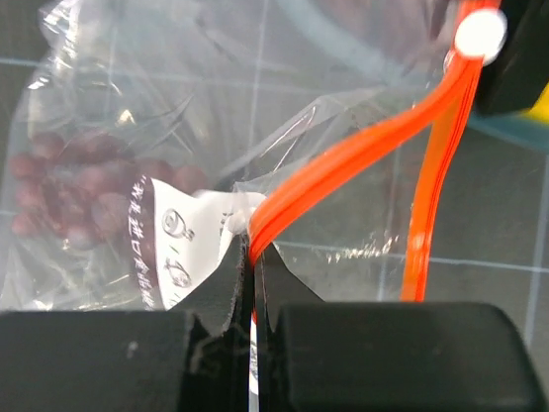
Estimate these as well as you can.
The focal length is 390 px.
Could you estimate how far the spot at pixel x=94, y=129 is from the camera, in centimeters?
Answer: 26.5 cm
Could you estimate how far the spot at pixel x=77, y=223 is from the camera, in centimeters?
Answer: 26.6 cm
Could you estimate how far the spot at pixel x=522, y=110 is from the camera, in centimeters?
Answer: 16.4 cm
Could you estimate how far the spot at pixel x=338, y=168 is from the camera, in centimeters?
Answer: 12.4 cm
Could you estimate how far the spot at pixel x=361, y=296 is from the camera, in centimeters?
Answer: 27.8 cm
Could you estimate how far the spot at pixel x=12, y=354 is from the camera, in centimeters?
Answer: 3.1 cm
